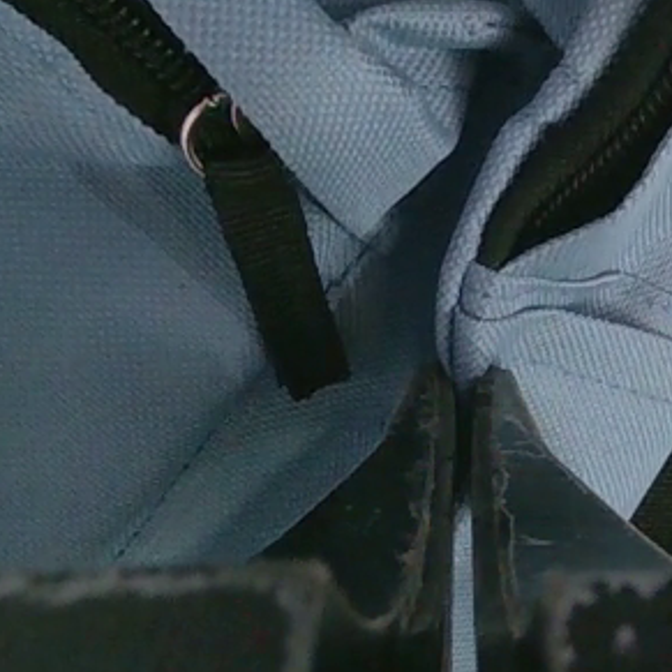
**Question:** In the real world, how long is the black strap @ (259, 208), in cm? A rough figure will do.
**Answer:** 4

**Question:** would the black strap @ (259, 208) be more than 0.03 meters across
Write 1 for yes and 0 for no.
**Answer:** 0

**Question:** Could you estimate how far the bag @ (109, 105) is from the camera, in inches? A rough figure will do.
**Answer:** 6

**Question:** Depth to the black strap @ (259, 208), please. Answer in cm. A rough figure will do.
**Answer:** 15

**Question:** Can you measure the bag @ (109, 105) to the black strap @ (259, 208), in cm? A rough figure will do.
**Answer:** 3

